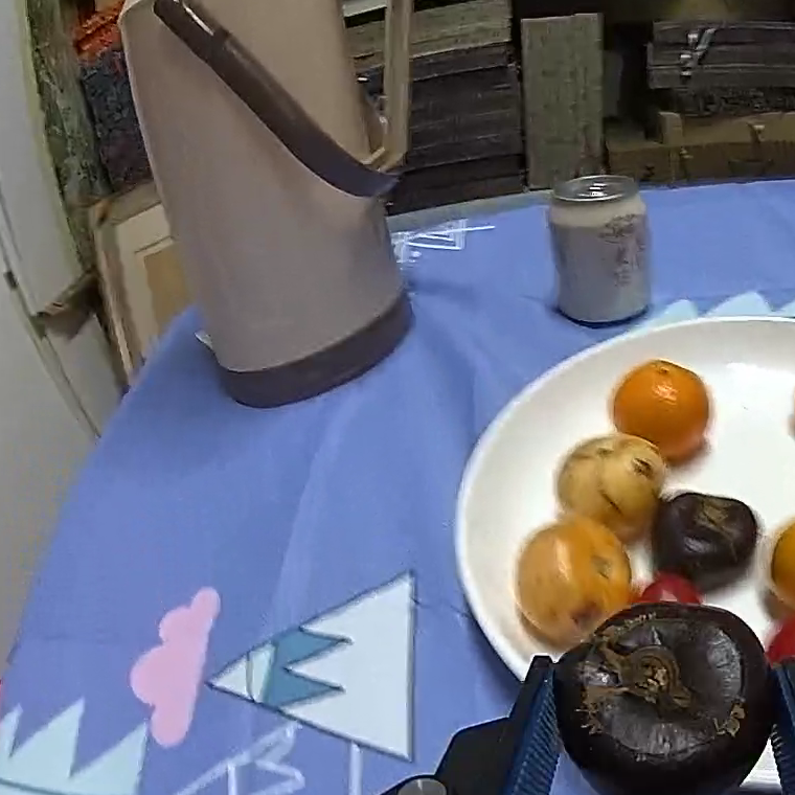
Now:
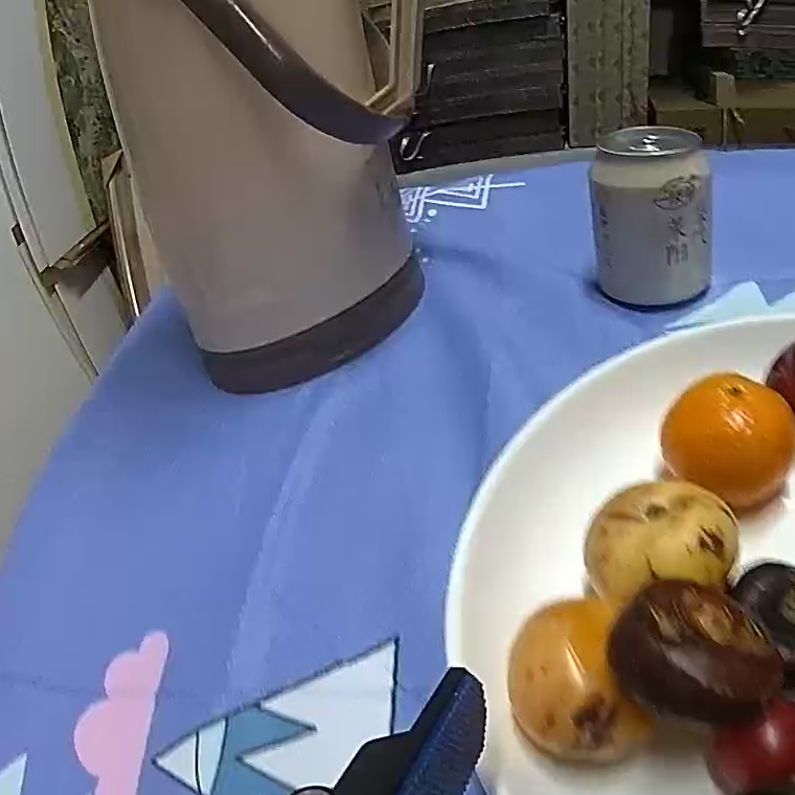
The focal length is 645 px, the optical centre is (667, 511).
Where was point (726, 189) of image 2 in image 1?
[664, 223]
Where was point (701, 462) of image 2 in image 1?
[637, 421]
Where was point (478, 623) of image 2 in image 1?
[479, 537]
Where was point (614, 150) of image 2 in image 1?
[565, 196]
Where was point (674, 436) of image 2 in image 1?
[616, 404]
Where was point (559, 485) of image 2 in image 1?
[534, 449]
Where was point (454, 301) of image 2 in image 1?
[439, 326]
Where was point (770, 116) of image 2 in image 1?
[715, 151]
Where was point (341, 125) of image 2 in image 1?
[347, 180]
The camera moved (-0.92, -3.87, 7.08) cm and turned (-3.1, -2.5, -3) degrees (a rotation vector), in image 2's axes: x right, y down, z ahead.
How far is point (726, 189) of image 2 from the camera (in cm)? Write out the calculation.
Same point in image 1: (664, 223)
Lens distortion: too large to triangulate
Depth ≈ 45.3 cm
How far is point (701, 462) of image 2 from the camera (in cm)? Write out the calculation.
Same point in image 1: (637, 421)
Lens distortion: small
Corrected for the turn = (637, 421) rotated by (3.1, 2.5, 3) degrees = (671, 385)
Disparity in y = 385 − 462 = -77 px
Pixels from centre = 385 − 511 = -126 px
Depth = (focal length × move down − pixels from centre × move ahead) / disparity = (645 × (-3.87) − (-126) × 7.08) / (-77) = (-2496.15 − (-892.08)) / (-77) = -1604.07 / (-77) = 20.8 cm
